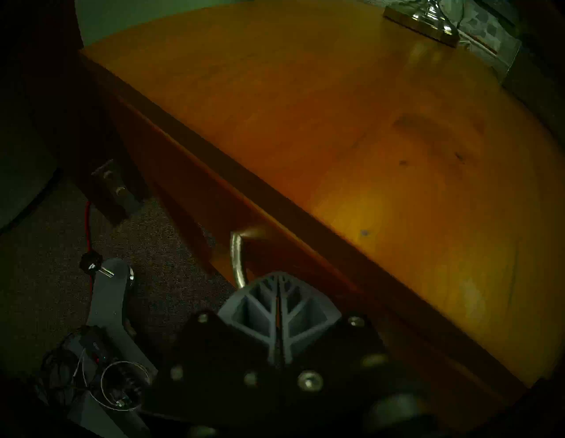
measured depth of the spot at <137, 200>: 0.720 m
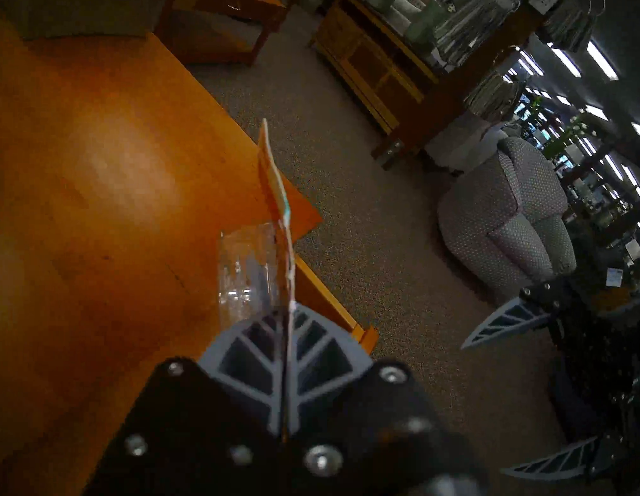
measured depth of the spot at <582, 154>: 4.032 m
